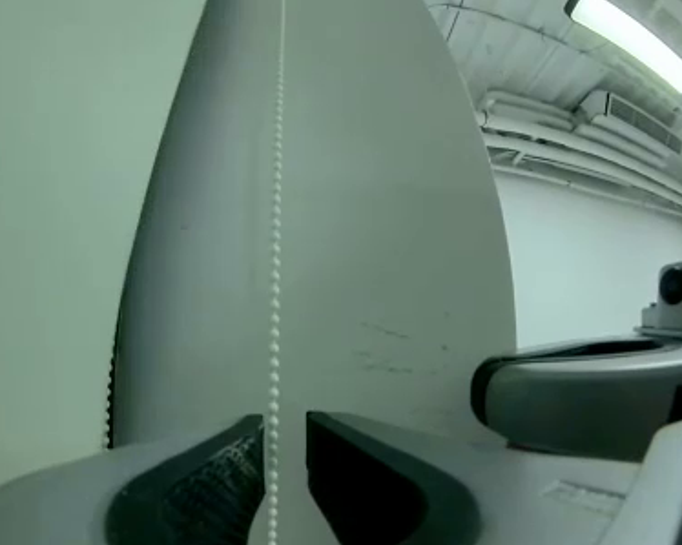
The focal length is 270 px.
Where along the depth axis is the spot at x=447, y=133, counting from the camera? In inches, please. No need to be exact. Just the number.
7
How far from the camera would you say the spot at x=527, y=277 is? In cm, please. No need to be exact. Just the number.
186
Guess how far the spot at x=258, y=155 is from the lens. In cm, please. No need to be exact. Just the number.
17
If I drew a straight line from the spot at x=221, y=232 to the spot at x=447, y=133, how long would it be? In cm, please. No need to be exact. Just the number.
17
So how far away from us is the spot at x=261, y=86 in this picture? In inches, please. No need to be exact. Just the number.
7
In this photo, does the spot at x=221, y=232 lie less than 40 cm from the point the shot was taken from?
Yes
